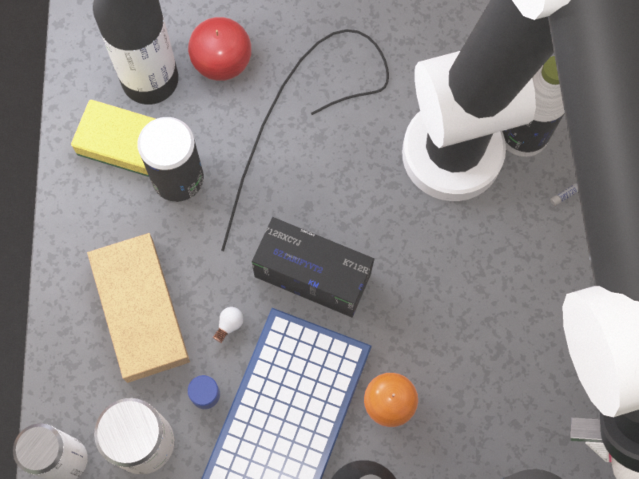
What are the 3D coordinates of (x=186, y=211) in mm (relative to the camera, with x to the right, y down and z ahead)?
(-168, -35, 1307)

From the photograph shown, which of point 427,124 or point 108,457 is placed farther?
point 427,124

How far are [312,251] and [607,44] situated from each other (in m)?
0.56

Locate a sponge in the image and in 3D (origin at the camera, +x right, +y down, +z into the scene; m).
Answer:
(111, 136), at (-0.261, -0.129, 1.299)

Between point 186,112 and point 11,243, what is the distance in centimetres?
73.4

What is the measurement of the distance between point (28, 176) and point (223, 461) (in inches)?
38.17

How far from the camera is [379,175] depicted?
1.32m

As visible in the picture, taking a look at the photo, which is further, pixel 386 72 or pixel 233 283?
pixel 386 72

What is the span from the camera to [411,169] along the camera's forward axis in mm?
1294

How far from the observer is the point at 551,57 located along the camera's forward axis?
3.832 ft

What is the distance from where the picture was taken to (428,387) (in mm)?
1245

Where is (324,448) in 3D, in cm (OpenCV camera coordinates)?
(0.6, 24.4, 120.8)

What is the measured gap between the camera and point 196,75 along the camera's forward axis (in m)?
1.36

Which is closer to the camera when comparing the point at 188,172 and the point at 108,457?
the point at 108,457

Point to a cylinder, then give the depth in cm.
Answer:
(204, 392), 120.8 cm

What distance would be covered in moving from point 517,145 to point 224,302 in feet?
1.37

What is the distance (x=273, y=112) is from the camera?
4.424 feet

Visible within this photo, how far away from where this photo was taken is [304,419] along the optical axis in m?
1.22

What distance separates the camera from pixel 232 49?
129.9cm
